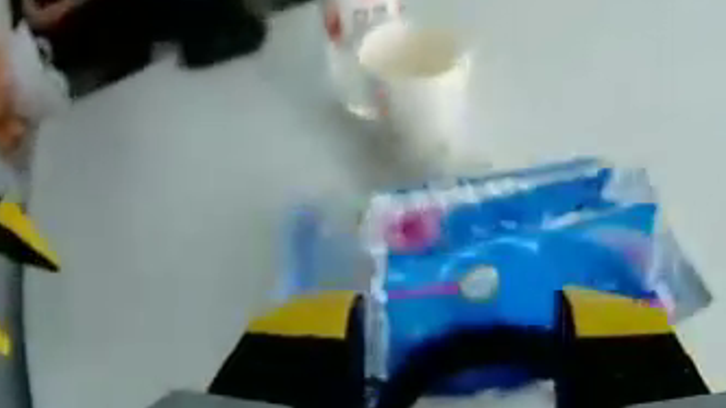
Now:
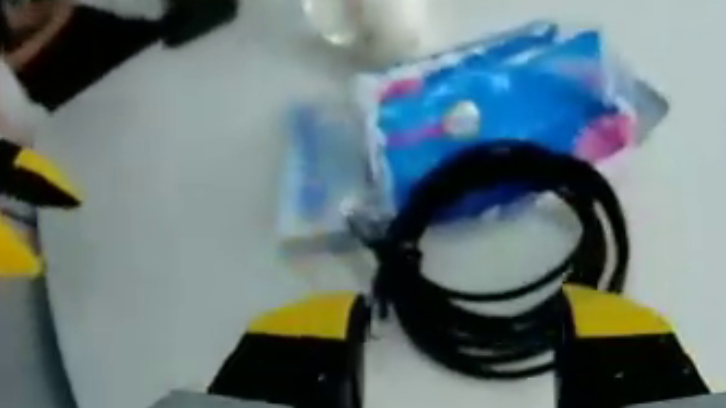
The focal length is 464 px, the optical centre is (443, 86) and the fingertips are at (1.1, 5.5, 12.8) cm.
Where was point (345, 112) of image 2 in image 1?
[354, 226]
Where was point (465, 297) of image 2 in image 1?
out of view
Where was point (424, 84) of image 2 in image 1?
[444, 226]
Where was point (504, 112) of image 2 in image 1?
[529, 278]
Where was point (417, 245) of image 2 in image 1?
out of view
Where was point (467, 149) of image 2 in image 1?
[477, 325]
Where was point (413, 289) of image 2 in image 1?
out of view
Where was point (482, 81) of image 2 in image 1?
[509, 247]
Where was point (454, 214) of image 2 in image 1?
[448, 390]
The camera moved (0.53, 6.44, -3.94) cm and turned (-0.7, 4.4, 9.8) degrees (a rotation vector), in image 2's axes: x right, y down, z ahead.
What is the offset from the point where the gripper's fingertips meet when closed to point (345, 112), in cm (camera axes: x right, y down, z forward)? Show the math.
Match in image 1: (354, 226)
Lens distortion: small
With the camera's turn undone = (354, 226) rotated by (0.7, -4.4, -9.8) degrees = (342, 238)
Parallax in y = 238 - 112 = 126 px
Pixels from centre = 238 - 86 = 152 px
Depth = (focal length * move down - pixels from centre * move ahead) / parallax = (464 * 6.44 - 152 * (-3.94)) / 126 = (2988.16 - (-598.88)) / 126 = 3587.04 / 126 = 28.5 cm
Right of the camera = (x - centre x) * depth / focal length = (345 - 443) * 28.5 / 464 = -6.0 cm
Down from the camera = (y - centre y) * depth / focal length = (112 - 86) * 28.5 / 464 = 1.6 cm
Offset = (right, down, depth) - fingertips = (-6.0, 1.6, 28.5) - (1.1, 5.5, 12.8) = (-7.1, -3.9, 15.7) cm
Would the fingertips close on that exact spot? no
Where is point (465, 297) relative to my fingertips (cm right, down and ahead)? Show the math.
Match in image 1: out of view, so can't triangulate
Depth by eye ≈ 16.7 cm
Right of the camera ≈ 0.9 cm
Down from the camera ≈ 8.2 cm
Offset = (right, down, depth) - fingertips = (0.9, 8.2, 16.7) - (1.1, 5.5, 12.8) = (-0.2, 2.7, 3.9) cm
Would the fingertips close on that exact spot? no
